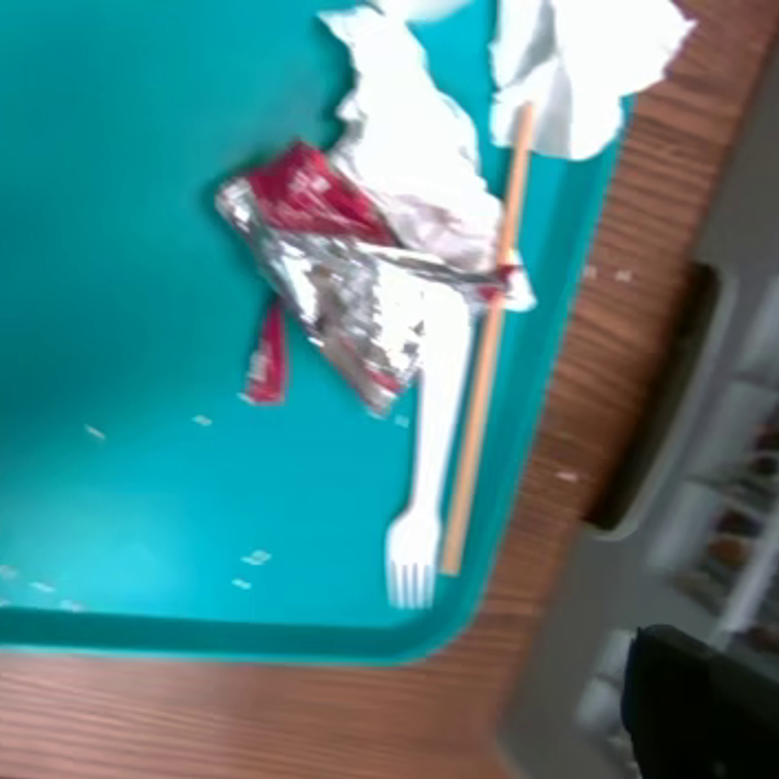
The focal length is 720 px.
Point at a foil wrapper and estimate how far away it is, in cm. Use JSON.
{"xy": [351, 279], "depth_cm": 29.9}
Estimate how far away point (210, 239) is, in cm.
31.5
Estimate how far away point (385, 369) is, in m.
0.323
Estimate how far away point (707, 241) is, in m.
0.363
